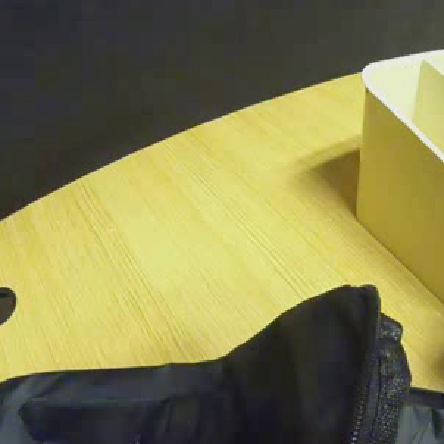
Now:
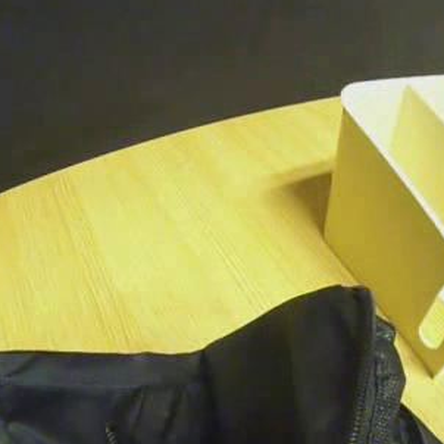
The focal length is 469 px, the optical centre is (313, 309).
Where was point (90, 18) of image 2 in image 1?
[90, 23]
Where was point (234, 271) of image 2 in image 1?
[273, 260]
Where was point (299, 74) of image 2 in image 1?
[307, 58]
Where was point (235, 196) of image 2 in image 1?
[262, 185]
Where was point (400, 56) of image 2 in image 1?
[405, 31]
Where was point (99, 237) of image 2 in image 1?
[131, 240]
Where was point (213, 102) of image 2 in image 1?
[225, 94]
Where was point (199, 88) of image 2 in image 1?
[209, 82]
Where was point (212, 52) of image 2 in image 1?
[217, 45]
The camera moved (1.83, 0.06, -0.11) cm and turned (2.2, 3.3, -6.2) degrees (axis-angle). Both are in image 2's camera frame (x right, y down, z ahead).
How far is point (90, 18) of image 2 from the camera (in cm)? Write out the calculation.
In image 1: (90, 23)
Lens distortion: too large to triangulate
Depth by eye ~ 33.8 cm
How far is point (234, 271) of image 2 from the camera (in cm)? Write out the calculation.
In image 1: (273, 260)
Lens distortion: too large to triangulate
Depth by eye ~ 46.7 cm
